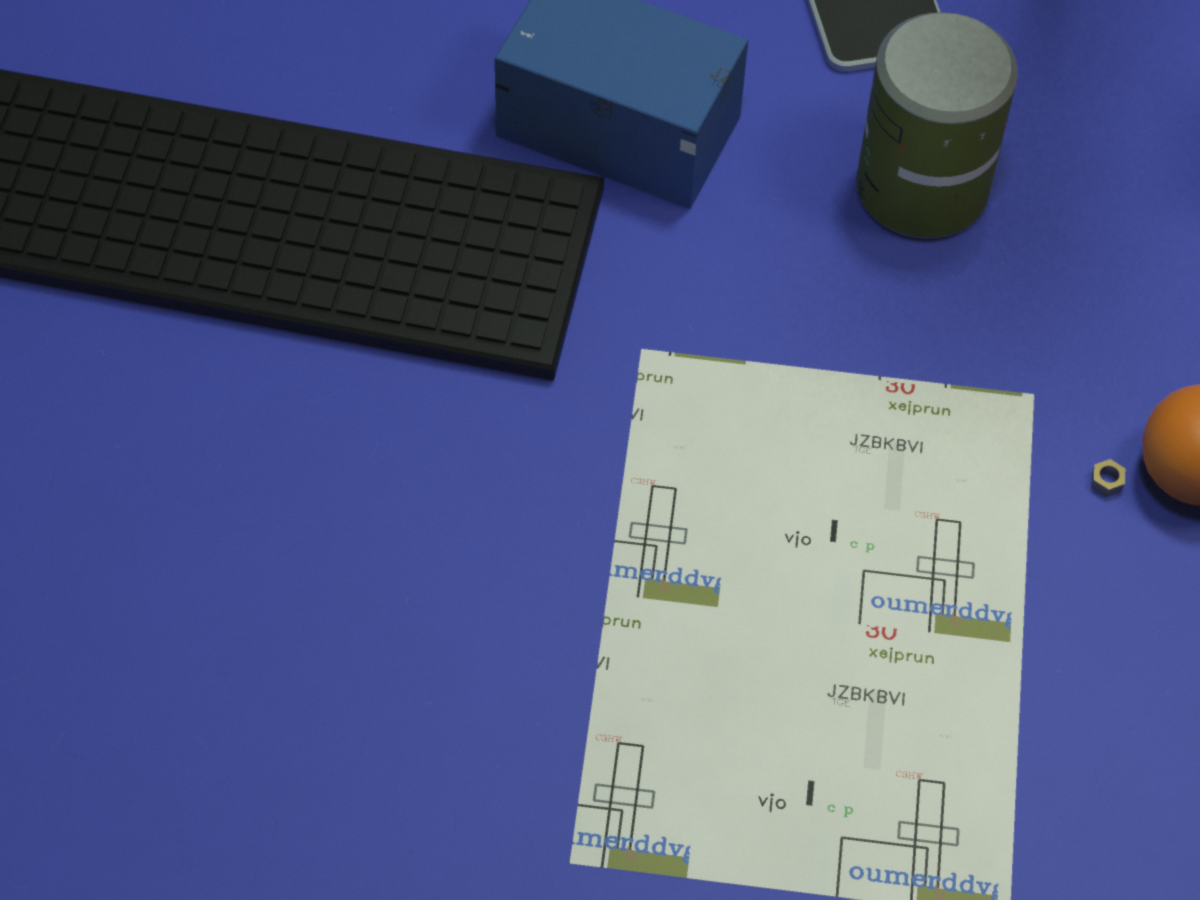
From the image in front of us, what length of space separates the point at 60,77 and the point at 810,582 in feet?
1.717

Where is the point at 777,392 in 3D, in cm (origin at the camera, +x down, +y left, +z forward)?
(-3.0, -9.4, 141.4)

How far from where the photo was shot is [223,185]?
145.7 cm

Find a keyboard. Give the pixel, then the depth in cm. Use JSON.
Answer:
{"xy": [291, 224], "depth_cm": 144.4}

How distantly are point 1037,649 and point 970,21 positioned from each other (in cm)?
33.4

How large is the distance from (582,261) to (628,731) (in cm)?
27.5

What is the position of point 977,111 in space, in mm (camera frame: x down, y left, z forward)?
(-175, -195, 1378)

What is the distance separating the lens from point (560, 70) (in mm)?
1437

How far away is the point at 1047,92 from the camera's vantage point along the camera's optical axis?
152.5cm

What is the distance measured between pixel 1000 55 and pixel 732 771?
0.403 m

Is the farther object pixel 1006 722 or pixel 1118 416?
pixel 1118 416

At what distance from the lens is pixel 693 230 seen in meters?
1.469

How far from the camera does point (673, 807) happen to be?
1.289 m

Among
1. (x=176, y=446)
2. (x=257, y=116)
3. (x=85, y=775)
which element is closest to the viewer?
(x=85, y=775)

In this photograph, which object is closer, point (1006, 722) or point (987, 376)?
point (1006, 722)

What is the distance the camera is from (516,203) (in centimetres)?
145.5

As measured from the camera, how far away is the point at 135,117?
148.0 centimetres

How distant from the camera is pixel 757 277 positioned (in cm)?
145.3
